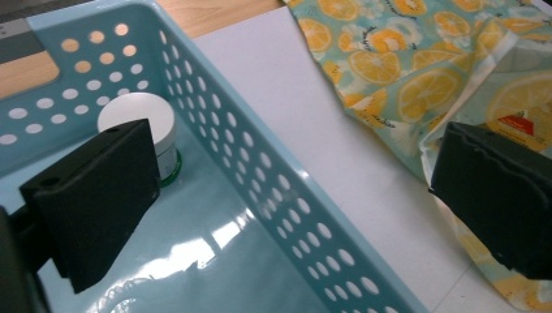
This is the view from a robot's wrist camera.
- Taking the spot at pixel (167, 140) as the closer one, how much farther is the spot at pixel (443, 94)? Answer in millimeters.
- 50 mm
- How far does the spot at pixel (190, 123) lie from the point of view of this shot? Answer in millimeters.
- 216 mm
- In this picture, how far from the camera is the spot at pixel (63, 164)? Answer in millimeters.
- 62 mm
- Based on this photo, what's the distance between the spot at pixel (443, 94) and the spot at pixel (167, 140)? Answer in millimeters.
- 198 mm
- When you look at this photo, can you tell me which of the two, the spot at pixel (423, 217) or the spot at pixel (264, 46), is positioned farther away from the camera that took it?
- the spot at pixel (264, 46)
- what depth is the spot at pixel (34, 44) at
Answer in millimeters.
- 150 mm
